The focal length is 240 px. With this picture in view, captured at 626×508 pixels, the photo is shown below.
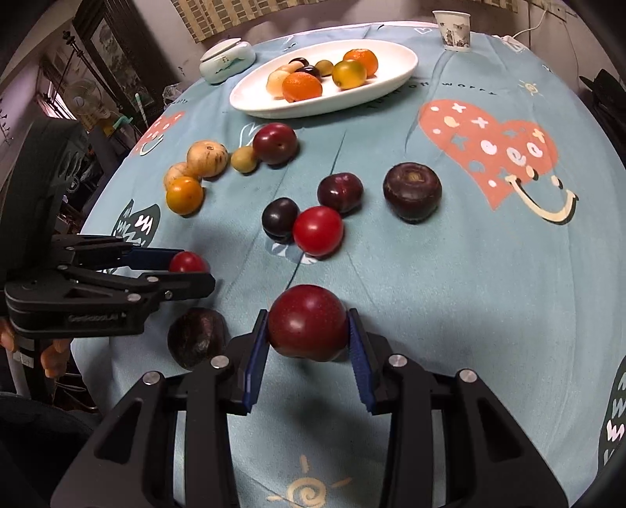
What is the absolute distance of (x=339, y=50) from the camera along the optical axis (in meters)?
0.289

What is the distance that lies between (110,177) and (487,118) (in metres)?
2.336

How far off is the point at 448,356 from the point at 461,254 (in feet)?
0.203

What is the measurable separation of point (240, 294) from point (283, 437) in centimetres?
9.9

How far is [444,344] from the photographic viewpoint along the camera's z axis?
0.110m

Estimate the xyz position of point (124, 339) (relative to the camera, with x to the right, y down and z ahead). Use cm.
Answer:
(-18.4, 8.4, 17.6)

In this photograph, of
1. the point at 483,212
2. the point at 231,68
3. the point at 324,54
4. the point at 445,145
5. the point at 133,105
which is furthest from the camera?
the point at 133,105

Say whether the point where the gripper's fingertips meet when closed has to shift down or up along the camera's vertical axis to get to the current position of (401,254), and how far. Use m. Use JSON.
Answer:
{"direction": "up", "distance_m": 0.037}

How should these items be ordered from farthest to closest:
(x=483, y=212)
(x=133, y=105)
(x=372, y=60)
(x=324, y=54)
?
(x=133, y=105) > (x=324, y=54) > (x=372, y=60) > (x=483, y=212)

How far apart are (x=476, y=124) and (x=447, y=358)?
0.679 ft

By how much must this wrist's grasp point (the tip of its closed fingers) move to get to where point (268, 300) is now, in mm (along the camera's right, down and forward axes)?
(-28, -7, 24)

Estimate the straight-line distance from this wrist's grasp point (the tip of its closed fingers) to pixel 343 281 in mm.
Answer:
32

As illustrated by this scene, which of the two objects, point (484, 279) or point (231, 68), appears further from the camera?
point (231, 68)

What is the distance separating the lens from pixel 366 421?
0.342 feet

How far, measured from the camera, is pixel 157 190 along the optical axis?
0.873ft

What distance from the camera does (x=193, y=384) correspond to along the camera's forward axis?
0.201 ft

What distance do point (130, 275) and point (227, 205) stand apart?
0.139 m

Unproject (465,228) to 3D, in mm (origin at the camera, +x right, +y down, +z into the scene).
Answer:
(102, -18, 134)

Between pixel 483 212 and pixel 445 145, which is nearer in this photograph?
pixel 483 212

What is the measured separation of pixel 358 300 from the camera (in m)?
0.137

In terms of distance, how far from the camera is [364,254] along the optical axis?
5.88 inches

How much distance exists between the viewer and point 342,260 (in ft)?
0.497

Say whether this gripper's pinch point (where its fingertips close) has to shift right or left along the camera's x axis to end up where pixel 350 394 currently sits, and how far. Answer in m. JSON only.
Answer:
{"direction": "right", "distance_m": 0.021}

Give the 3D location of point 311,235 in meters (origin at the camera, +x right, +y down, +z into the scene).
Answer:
(0.001, -0.012, 0.141)

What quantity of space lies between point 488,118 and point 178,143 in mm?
418

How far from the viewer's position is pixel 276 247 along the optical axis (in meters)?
0.170

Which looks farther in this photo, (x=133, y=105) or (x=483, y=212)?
(x=133, y=105)
